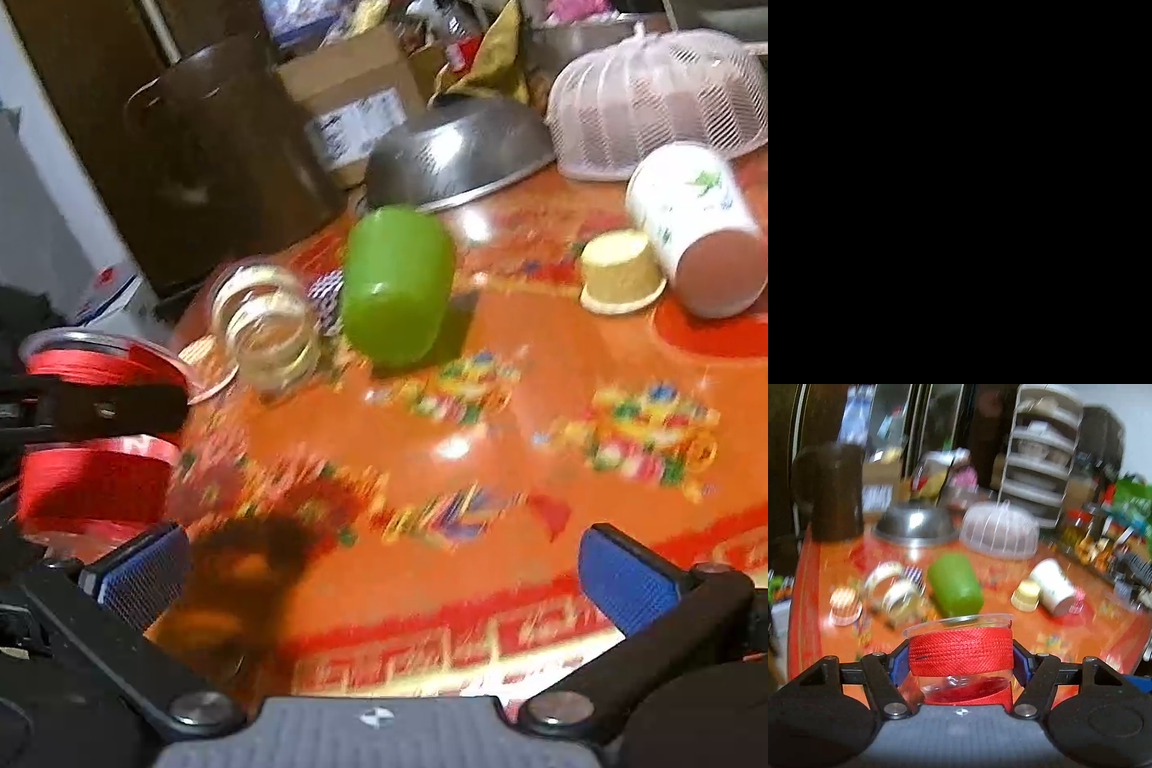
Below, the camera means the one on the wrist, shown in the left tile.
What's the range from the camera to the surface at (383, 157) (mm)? 645 mm.
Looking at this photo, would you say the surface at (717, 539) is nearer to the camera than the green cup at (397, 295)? Yes.
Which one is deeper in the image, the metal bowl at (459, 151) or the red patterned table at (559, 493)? The metal bowl.
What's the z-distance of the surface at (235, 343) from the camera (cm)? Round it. 38 cm.
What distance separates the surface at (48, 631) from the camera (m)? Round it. 0.07 m.
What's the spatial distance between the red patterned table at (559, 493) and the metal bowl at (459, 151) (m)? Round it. 0.45 m.
